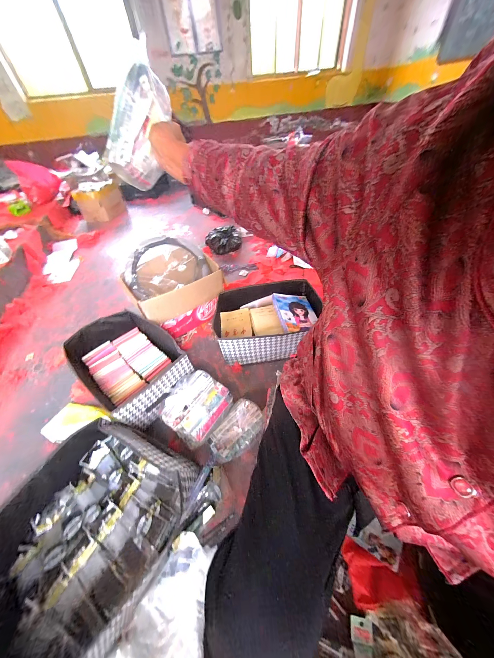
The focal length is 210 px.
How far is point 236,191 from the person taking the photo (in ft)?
0.891

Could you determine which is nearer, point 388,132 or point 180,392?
point 388,132

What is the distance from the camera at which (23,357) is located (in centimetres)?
109.0

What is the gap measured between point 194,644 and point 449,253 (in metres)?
0.802

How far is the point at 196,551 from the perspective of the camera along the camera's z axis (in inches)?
20.50

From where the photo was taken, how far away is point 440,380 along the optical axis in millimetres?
136

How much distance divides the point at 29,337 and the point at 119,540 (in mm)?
1164

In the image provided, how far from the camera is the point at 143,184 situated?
0.467m

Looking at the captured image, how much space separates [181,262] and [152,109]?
717 millimetres

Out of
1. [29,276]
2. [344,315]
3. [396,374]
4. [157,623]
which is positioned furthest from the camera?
[29,276]

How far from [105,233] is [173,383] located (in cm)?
200.7

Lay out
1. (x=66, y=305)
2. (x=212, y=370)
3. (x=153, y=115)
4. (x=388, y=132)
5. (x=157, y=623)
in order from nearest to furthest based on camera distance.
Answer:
1. (x=388, y=132)
2. (x=153, y=115)
3. (x=157, y=623)
4. (x=212, y=370)
5. (x=66, y=305)

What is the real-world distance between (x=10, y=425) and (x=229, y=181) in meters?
1.162

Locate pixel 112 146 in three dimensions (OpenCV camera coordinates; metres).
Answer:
(-0.259, -0.351, 0.408)

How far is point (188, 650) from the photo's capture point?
0.440 metres

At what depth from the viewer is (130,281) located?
96.8 cm

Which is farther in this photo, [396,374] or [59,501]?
[59,501]

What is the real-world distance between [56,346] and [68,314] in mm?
293

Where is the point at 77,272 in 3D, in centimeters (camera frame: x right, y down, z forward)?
(-121.8, -40.7, 152.7)

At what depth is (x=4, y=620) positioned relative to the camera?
1.441 feet

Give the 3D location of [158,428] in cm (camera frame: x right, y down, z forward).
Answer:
(-30.6, 34.3, 73.5)

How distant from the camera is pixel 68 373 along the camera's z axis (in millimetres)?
937

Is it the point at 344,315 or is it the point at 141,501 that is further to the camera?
the point at 141,501
